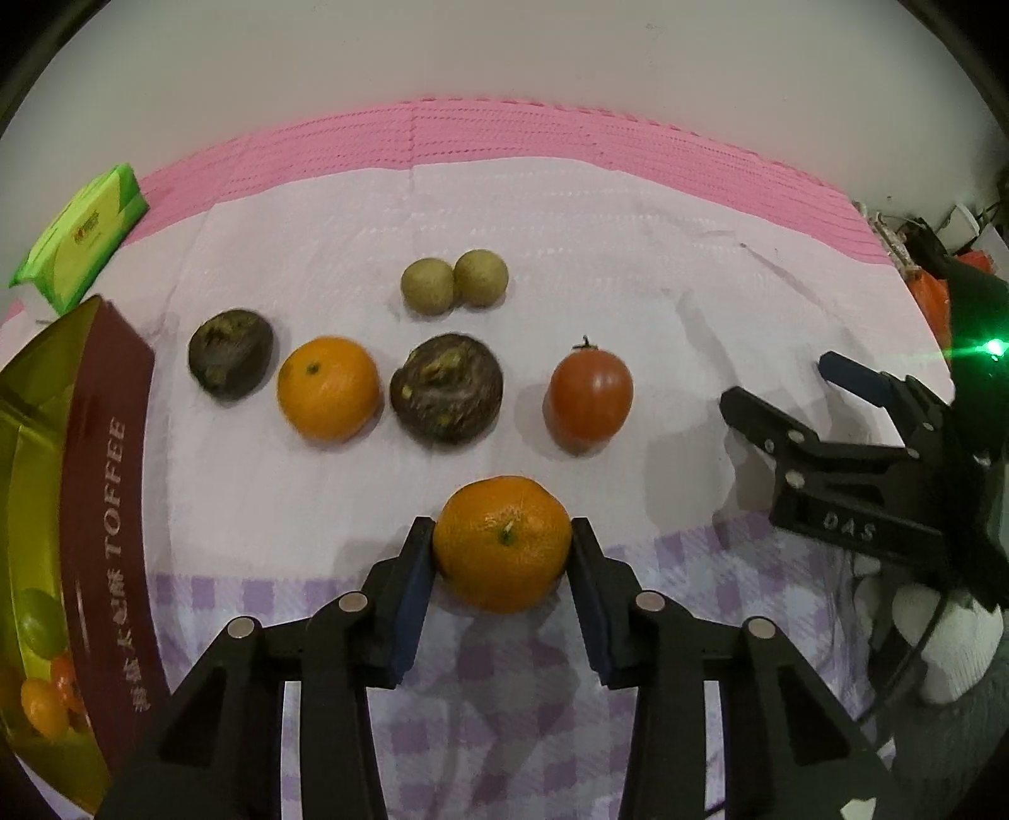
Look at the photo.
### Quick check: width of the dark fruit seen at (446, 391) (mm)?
About 39 millimetres, judging by the image.

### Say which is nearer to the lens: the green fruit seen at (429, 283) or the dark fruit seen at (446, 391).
Looks like the dark fruit.

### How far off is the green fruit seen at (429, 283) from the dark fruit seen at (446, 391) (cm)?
About 5.3 centimetres, straight-line.

